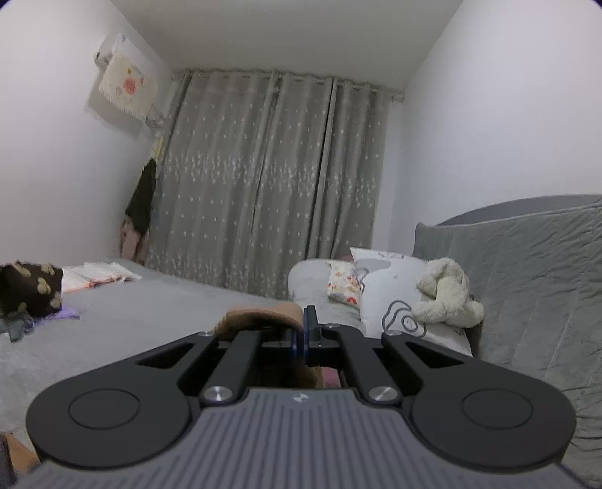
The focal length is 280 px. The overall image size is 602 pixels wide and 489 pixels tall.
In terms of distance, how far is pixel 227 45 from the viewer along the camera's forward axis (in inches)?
89.20

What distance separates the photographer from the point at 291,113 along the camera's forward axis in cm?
272.7

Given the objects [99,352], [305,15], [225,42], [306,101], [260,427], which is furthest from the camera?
[306,101]

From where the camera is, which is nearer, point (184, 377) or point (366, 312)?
point (184, 377)

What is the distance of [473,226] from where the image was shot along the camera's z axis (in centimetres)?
105.3

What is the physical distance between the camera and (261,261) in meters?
2.715

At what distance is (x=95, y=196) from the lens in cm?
202.5

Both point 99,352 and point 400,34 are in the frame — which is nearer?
point 99,352

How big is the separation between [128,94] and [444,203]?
2824 millimetres

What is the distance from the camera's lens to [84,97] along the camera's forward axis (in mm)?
1553

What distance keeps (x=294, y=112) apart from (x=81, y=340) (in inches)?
109.42

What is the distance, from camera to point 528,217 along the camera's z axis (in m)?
0.627

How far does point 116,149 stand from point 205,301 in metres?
1.967

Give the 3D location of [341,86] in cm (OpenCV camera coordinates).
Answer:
(42.7, -174.8, 269.2)

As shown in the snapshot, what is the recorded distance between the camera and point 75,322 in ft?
2.175

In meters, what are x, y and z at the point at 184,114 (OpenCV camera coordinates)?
(-1.387, -1.549, 2.820)

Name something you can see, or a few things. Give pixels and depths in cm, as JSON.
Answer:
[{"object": "bed", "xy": [151, 316], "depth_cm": 93.9}]

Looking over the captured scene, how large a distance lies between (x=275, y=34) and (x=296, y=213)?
178.9 centimetres
